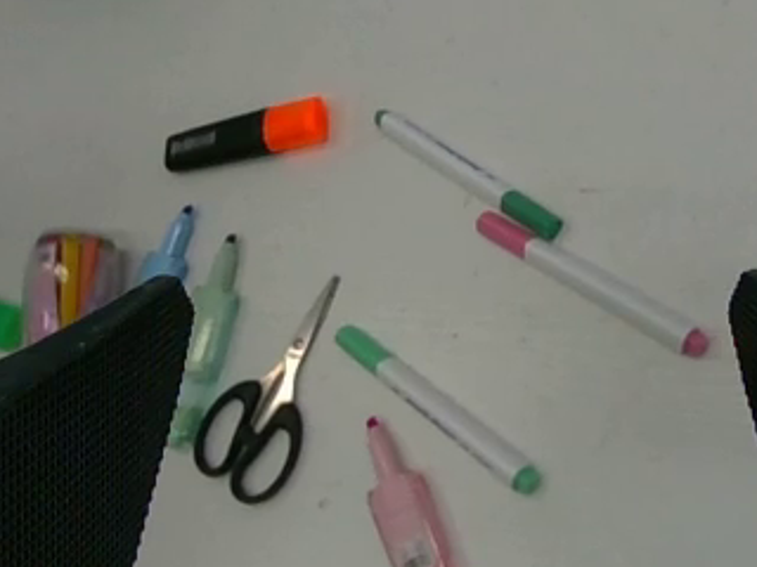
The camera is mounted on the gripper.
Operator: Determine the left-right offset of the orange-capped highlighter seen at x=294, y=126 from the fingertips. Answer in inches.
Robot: 3.7 to the left
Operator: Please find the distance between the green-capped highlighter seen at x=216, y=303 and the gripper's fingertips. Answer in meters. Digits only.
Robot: 0.372
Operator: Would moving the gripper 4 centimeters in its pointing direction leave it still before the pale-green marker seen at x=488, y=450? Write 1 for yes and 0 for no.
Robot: 1
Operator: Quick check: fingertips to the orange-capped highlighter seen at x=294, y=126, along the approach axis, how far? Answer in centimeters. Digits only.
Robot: 25.6
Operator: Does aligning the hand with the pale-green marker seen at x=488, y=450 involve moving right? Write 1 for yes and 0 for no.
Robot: 1
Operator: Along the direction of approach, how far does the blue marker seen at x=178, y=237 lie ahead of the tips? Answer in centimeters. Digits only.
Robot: 21.8
